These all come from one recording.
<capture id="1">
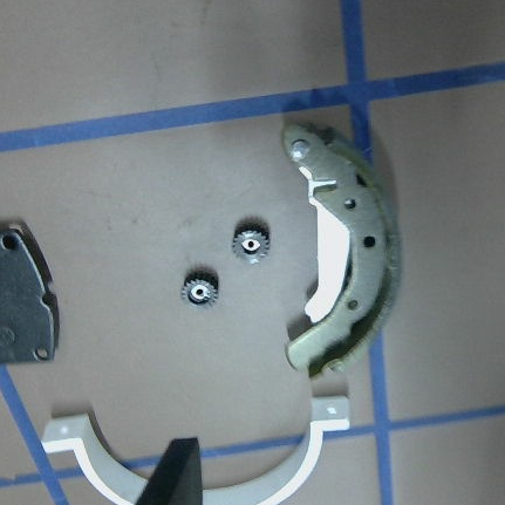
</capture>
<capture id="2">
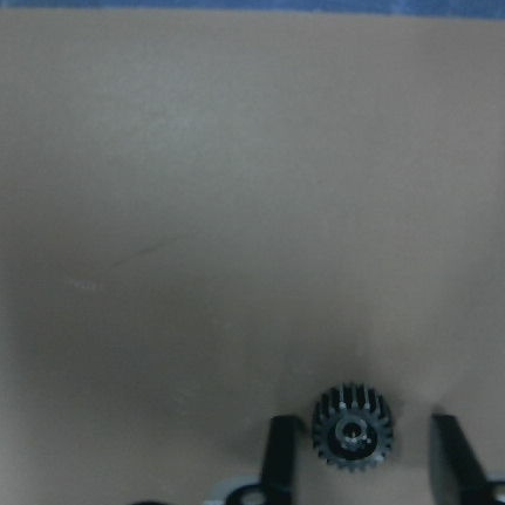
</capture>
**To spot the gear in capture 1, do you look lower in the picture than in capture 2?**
No

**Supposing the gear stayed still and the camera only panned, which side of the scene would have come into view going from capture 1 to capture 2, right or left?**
Left

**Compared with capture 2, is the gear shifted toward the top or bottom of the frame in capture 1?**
Top

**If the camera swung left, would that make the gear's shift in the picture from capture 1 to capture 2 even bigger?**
Yes

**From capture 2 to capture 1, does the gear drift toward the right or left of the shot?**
Left

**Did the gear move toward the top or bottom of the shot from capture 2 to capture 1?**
Top

